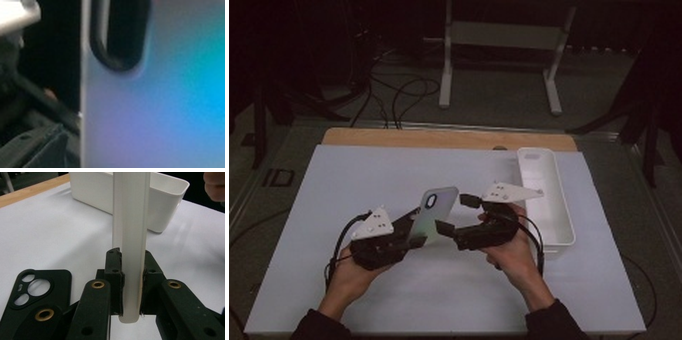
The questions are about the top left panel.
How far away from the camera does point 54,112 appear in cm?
20.7

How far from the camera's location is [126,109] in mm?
124

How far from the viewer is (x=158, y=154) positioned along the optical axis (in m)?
0.124

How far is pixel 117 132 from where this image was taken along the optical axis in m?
0.131

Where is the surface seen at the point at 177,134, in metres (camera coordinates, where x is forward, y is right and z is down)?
(0.115, 0.022, 0.017)

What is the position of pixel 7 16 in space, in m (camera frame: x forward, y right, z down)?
(0.180, -0.049, -0.032)

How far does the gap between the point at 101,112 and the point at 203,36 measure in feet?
0.171

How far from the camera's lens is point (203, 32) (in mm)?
95

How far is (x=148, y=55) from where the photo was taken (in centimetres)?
10.9

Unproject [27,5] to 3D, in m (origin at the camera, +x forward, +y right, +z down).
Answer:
(0.186, -0.041, -0.038)

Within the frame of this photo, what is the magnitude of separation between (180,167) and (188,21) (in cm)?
5.4

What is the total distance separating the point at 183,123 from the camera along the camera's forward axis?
0.112 metres

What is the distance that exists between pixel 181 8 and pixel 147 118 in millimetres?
42

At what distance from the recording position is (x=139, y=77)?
0.376ft

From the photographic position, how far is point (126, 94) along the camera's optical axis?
0.121 metres
